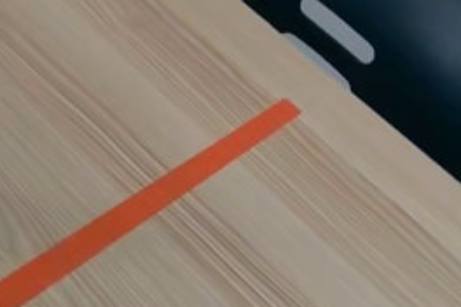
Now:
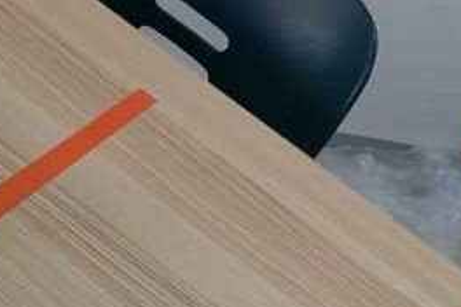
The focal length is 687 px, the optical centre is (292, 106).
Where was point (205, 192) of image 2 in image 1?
[348, 215]
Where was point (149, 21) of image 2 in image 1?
[293, 28]
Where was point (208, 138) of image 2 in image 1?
[354, 156]
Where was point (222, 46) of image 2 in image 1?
[368, 57]
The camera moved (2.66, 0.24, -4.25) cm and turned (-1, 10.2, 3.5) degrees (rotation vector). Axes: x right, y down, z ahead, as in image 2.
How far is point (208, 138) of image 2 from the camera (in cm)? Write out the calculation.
Match in image 1: (354, 156)
Lens distortion: small
Without the rotation = (354, 156) rotated by (1, -10.2, -3.5) degrees = (234, 144)
Shift in x = 234 − 208 = 26 px
Pixels from centre = 234 − 292 = -58 px
Depth = (focal length × move right − pixels from centre × move ahead) ÷ shift = (687 × 2.66 − (-58) × (-4.25)) ÷ 26 = (1827.42 − 246.5) ÷ 26 = 1580.92 ÷ 26 = 60.8 cm
